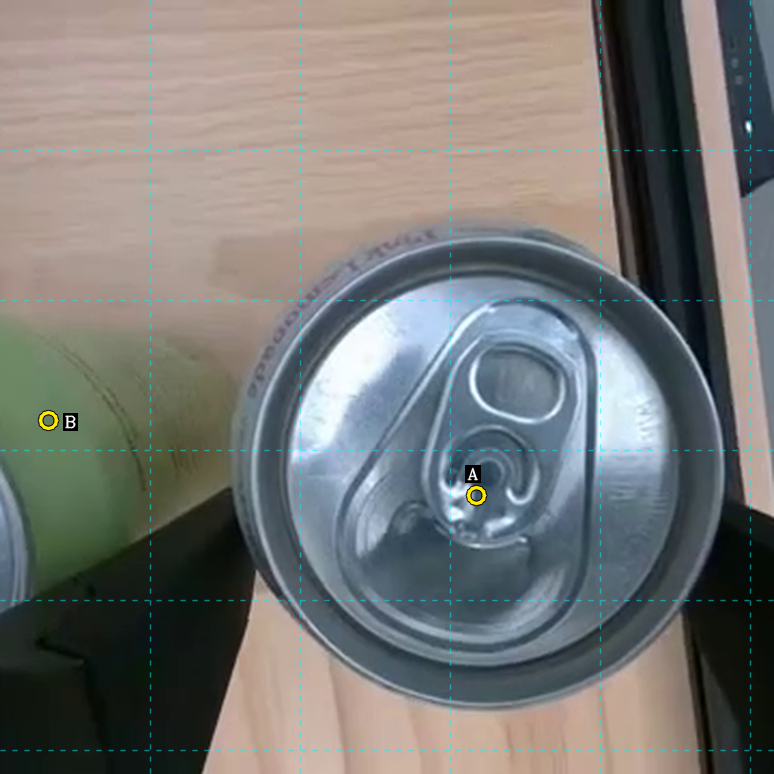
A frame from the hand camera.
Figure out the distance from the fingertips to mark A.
The separation between the fingertips and mark A measures 0.023 meters.
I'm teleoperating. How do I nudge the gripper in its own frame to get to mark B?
I can touch mark B with my fingertips by moving 0.057 meters left, 0.021 meters up and 0.013 meters back.
